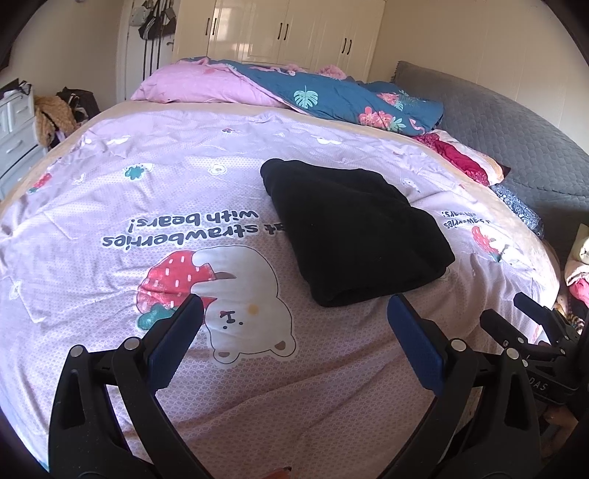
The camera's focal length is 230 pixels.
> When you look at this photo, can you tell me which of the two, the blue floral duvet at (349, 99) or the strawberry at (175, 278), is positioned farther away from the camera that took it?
The blue floral duvet
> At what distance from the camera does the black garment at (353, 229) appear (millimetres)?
228 mm
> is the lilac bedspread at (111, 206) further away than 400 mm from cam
Nope
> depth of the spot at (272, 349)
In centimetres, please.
17.0 cm
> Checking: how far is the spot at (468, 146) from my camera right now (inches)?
39.7 in
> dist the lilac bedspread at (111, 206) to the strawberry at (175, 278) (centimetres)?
17.6 cm
